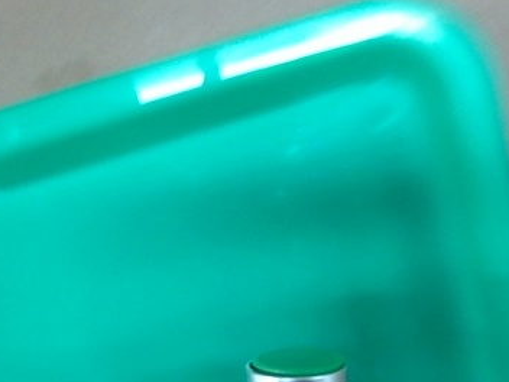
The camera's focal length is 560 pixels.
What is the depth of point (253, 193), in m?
0.23
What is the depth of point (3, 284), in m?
0.23
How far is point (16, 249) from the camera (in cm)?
23.2
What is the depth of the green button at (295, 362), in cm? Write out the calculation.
Physical span ~ 2.6 cm
Opposite edges: (253, 366), (343, 358)
Span in pixels = sqrt((343 - 253)**2 + (366 - 358)**2) = 90 px
Depth = focal length * physical span / span in pixels = 560 * 2.6 / 90 = 16.2 cm
